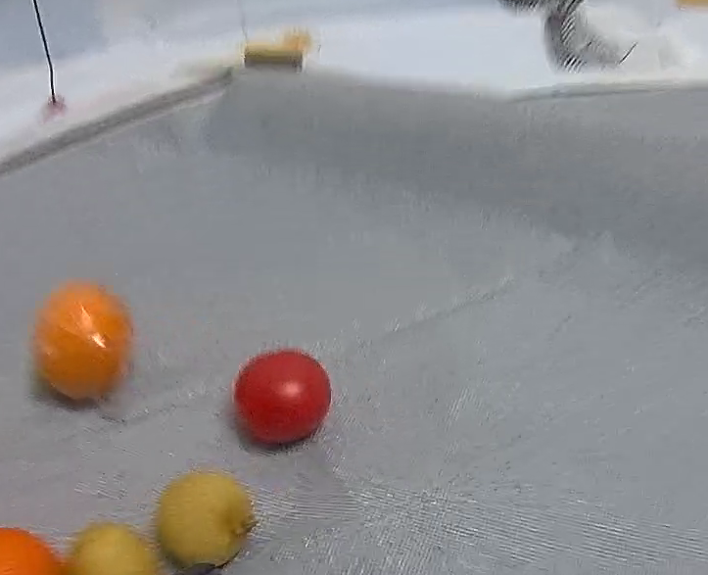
Need depth of the surface at (131, 36) from the camera. From where the picture was taken, the surface at (131, 36) is about 18.3in away.
In this picture, how far from the camera is the lone tomato at (283, 395)? The lone tomato at (283, 395) lies at roughly 8.5in from the camera.
Estimate the camera's range to the surface at (354, 574). From the lens, the surface at (354, 574) is about 7.1in away.
